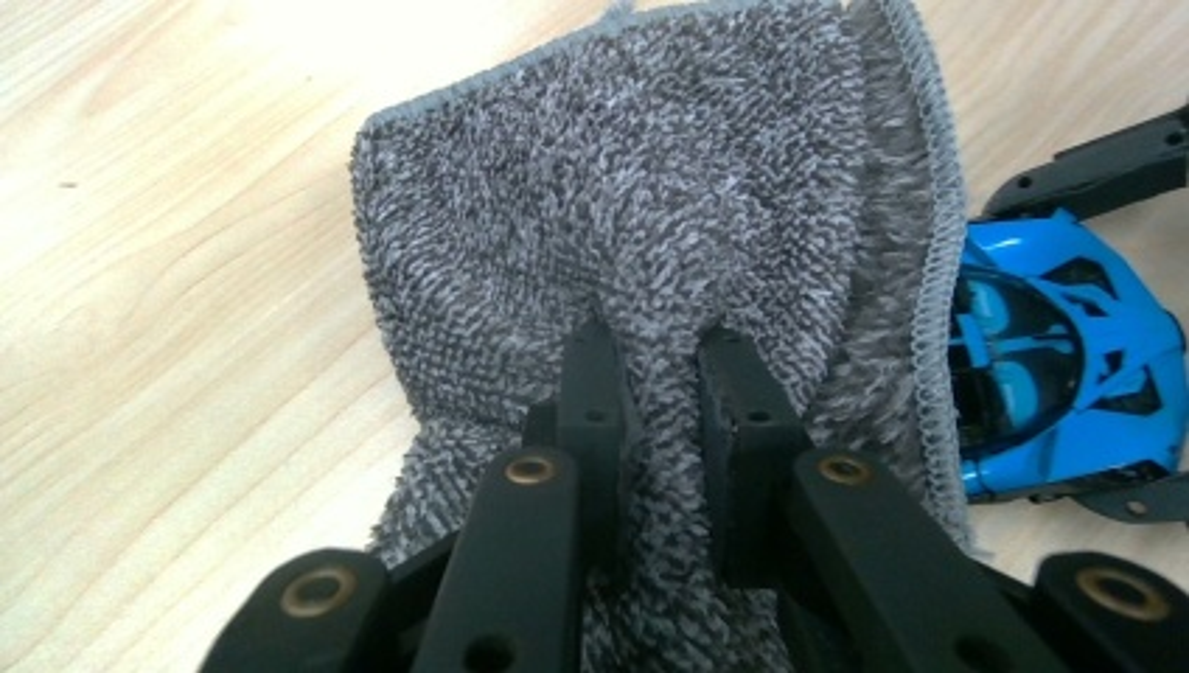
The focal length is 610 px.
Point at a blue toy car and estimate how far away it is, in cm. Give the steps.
Position in the image: (1067, 340)
Endpoints: (1068, 152), (1068, 494)
Size in the image = 494 - 152 = 342 px
True size: about 8.1 cm
Depth = focal length * true size / size in the image = 610 * 8.1 / 342 = 14.4 cm
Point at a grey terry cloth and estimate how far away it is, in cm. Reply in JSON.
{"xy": [688, 175], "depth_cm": 10.7}
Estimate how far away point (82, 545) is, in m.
0.149
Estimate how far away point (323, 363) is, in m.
0.162
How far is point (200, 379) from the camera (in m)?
0.161
